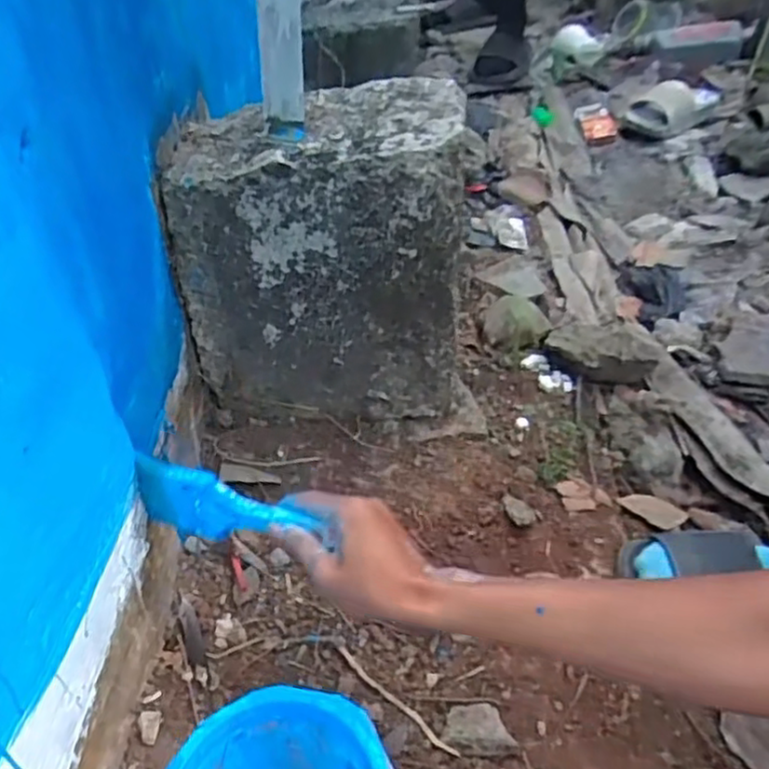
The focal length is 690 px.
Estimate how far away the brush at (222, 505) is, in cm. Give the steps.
Opposite edges: (138, 491), (335, 543)
Actual span across the view ≈ 16.6 cm
Span in pixels = √((335 − 138)² + (543 − 491)²) = 204 px
Depth = focal length × actual span / span in pixels = 690 × 16.6 / 204 = 56.1 cm
